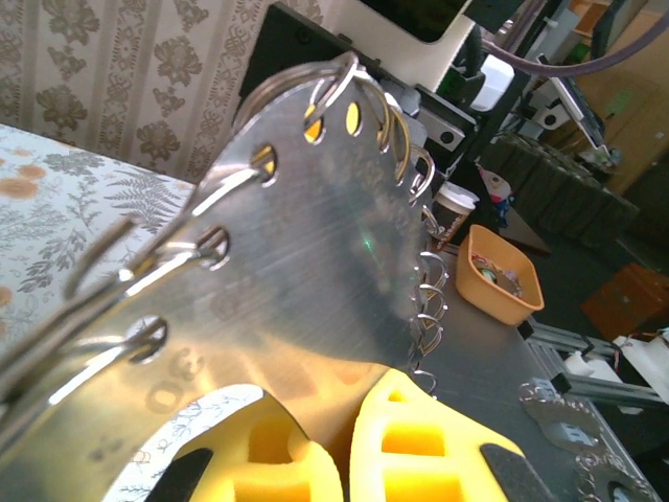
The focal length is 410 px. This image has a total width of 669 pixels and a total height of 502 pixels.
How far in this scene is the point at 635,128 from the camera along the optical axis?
3899mm

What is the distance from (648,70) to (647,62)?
0.076 metres

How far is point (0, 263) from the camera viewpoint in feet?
1.312

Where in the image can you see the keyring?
(314, 241)

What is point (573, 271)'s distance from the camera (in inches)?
139.45

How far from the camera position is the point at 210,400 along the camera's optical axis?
390 millimetres

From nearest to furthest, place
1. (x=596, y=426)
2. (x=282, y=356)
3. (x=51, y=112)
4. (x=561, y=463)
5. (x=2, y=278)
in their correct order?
1. (x=282, y=356)
2. (x=2, y=278)
3. (x=561, y=463)
4. (x=51, y=112)
5. (x=596, y=426)

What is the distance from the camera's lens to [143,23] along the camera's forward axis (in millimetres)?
567

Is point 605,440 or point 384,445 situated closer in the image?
point 384,445

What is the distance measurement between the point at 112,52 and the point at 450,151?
603 mm

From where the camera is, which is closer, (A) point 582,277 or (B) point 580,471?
(B) point 580,471

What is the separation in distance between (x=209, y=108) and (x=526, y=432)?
68.1 cm

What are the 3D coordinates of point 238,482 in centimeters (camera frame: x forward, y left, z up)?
(5.8, 1.4, -3.3)

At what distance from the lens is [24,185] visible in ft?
1.612

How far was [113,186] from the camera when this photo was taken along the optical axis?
1.856 ft

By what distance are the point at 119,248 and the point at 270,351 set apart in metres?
0.487

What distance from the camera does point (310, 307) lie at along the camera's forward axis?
0.069m

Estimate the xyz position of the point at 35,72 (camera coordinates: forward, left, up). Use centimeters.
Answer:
(58.6, 44.0, 26.0)
